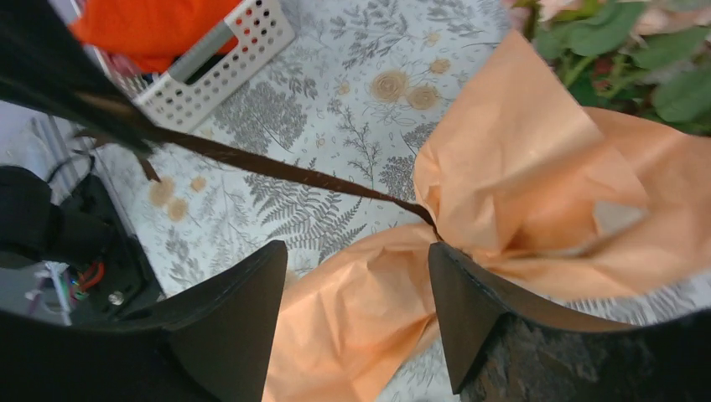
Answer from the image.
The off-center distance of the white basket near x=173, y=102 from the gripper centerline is 20.9 cm left.
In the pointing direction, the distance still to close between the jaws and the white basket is 26.9 cm.
